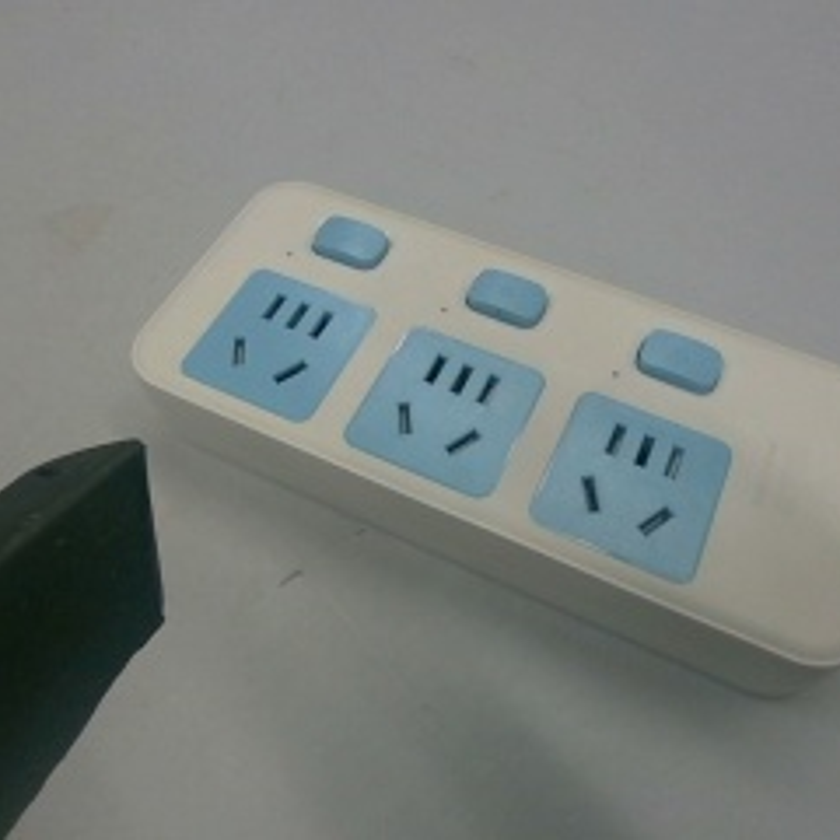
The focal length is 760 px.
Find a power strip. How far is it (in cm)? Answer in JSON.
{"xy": [635, 460], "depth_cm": 15.7}
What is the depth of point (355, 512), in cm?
17.7
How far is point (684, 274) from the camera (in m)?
0.220
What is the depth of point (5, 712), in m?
0.066
